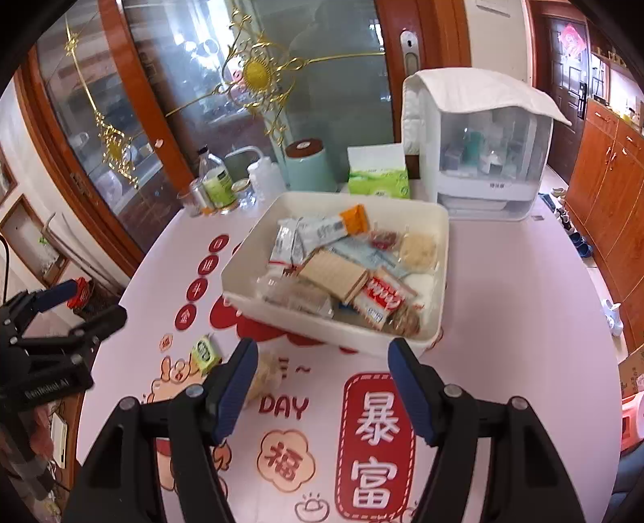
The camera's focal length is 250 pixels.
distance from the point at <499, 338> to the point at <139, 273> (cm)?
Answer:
about 84.2 cm
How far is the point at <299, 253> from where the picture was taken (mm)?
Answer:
about 418 mm
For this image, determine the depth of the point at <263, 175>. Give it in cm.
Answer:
about 53.8 cm
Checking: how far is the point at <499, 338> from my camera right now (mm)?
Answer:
about 282 mm
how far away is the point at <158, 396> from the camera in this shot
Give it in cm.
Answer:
about 31.9 cm
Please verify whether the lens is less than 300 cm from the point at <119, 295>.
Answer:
yep
